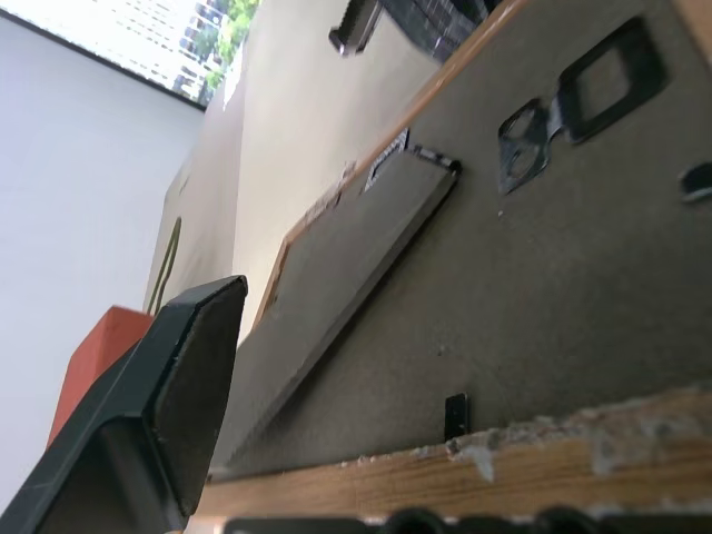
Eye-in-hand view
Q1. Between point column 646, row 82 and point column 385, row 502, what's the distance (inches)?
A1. 3.8 in

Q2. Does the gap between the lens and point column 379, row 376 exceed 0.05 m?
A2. yes

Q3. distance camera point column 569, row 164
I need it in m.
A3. 0.091 m

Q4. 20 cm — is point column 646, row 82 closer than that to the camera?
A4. yes

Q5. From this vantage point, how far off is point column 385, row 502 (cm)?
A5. 8.6 cm

